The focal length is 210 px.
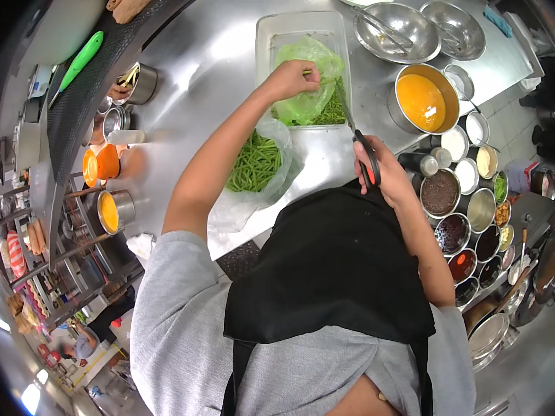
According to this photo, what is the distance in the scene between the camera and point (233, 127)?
0.35 m

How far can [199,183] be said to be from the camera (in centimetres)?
34.6

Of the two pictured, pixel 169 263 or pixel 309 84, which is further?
pixel 309 84

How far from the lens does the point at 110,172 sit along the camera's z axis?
76.8 centimetres

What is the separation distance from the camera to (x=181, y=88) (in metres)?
0.64

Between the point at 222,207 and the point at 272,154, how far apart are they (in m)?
0.19

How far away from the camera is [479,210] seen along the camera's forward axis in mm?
533

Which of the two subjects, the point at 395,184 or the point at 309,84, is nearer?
the point at 395,184

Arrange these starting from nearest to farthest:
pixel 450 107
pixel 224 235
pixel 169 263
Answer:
pixel 169 263, pixel 450 107, pixel 224 235

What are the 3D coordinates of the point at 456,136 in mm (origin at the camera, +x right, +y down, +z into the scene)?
(565, -237, 473)

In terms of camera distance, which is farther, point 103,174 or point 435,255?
point 103,174

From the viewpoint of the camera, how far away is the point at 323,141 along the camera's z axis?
593 mm

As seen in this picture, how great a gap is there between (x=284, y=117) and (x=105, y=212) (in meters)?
0.89

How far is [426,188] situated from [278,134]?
1.506 feet

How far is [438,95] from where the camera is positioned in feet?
1.38

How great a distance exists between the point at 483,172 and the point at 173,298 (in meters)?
0.89

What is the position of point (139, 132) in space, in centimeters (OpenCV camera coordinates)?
(-57.1, -30.8, 70.2)

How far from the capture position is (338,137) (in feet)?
1.89

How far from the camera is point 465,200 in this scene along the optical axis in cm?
52.2

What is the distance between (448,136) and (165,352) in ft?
2.63

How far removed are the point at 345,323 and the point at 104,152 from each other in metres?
1.10

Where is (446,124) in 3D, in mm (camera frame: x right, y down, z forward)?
(463, -237, 418)

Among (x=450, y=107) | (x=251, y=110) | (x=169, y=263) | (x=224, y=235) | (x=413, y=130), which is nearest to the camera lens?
(x=169, y=263)
